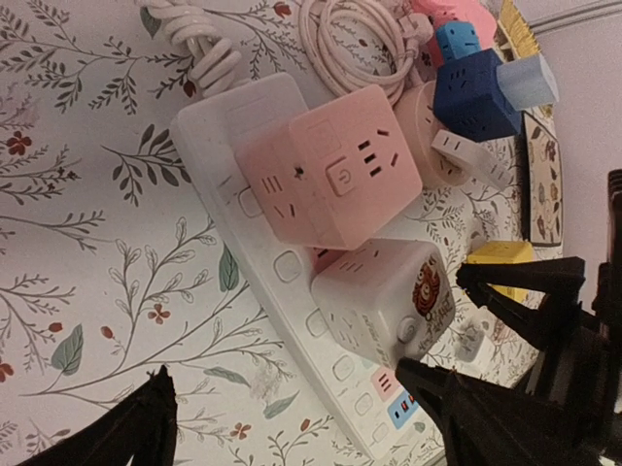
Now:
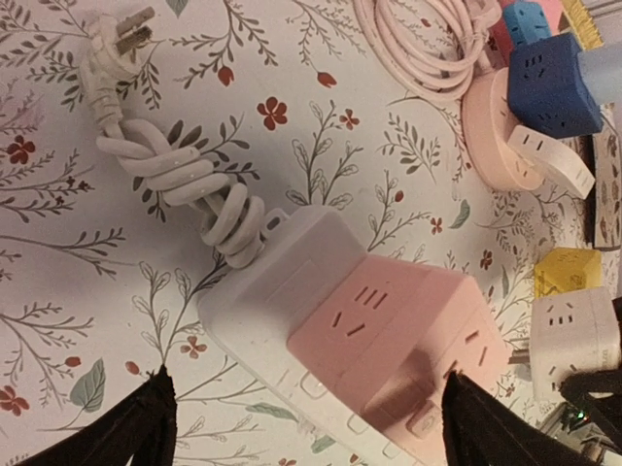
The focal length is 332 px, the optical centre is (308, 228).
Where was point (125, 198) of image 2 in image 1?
[106, 186]
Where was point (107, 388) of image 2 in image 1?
[84, 352]
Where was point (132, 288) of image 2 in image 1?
[109, 261]
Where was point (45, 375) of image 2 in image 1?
[29, 340]
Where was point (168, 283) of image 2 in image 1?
[139, 258]
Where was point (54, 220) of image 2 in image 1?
[46, 203]
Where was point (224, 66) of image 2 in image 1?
[188, 81]
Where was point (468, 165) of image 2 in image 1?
hidden
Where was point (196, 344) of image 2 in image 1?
[161, 311]
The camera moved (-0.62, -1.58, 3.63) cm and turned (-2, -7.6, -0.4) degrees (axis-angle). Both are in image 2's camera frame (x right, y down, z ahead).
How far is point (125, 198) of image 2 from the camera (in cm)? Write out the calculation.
Same point in image 1: (106, 186)
Lens distortion: too large to triangulate
Estimated depth ≈ 13.4 cm
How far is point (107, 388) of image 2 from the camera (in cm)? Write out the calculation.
Same point in image 1: (84, 352)
Lens distortion: too large to triangulate
Estimated depth ≈ 13.1 cm
